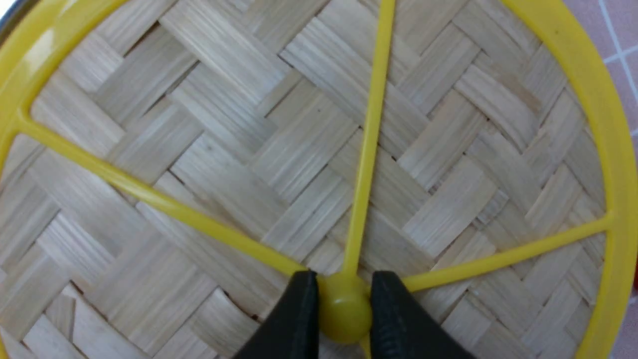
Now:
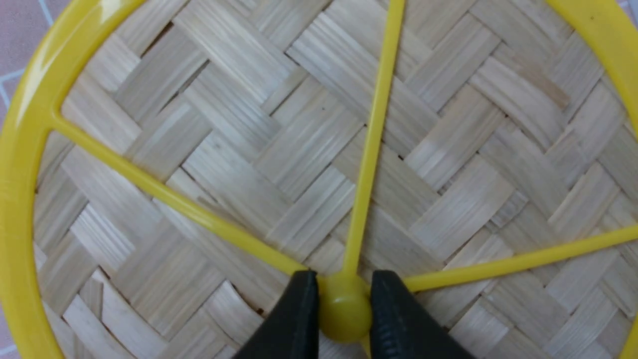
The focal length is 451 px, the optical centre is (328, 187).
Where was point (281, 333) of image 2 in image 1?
on the gripper
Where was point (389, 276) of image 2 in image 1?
on the gripper
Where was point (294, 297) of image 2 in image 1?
on the gripper
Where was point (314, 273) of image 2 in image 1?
on the gripper
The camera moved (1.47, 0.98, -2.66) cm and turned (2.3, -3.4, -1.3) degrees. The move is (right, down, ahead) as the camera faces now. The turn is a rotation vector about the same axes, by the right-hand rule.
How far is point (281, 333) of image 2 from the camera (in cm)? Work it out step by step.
In image 1: it moves with the camera, so can't triangulate
Estimated depth ≈ 8.4 cm
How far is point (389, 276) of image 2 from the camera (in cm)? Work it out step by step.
In image 1: it moves with the camera, so can't triangulate
Estimated depth ≈ 10.9 cm
